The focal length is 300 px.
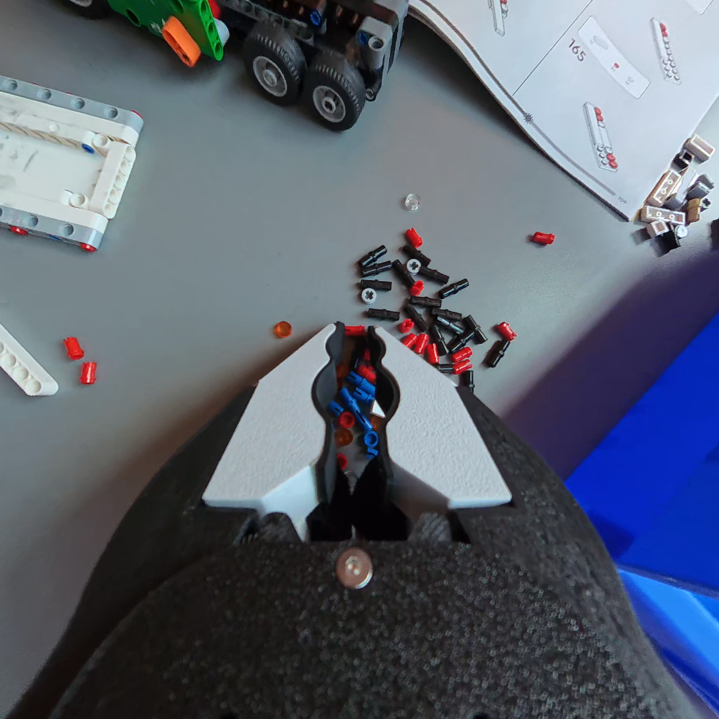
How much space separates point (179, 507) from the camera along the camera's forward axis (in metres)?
0.06

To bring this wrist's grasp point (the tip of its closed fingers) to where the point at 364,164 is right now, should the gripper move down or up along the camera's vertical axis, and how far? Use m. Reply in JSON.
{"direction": "up", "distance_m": 0.092}

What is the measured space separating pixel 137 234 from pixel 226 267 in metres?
0.05

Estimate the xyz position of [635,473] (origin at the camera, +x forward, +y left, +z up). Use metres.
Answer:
(0.123, -0.113, -0.047)

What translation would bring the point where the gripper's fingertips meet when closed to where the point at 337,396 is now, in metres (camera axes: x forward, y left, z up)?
(-0.003, 0.010, -0.033)

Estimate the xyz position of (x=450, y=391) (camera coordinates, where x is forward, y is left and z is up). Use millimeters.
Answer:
(93, -28, -10)

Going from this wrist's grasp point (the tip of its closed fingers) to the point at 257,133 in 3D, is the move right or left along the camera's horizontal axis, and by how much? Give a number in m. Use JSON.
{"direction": "left", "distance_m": 0.055}

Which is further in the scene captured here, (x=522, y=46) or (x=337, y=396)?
(x=522, y=46)

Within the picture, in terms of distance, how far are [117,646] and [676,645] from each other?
17.1 centimetres

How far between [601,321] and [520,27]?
0.17 metres

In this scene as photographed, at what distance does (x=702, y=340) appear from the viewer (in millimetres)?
162

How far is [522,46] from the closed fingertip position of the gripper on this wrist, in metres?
0.19

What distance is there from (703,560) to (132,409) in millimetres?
211

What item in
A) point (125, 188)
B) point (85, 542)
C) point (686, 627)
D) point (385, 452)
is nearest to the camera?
point (385, 452)

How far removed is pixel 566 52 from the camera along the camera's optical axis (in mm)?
177

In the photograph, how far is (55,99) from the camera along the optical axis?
0.15 m

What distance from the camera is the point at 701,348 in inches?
6.18

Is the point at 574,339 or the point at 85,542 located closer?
the point at 85,542

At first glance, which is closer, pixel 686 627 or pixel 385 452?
pixel 385 452

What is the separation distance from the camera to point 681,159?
17.9 centimetres

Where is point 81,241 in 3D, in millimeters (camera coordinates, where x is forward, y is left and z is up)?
(142, 131, 55)

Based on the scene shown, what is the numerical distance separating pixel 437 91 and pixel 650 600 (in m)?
0.25

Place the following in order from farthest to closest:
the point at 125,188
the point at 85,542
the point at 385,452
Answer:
the point at 125,188
the point at 85,542
the point at 385,452

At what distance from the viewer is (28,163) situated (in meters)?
0.15

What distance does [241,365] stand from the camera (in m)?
0.15

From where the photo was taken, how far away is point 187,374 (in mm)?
146

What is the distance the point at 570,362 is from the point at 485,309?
0.05 meters
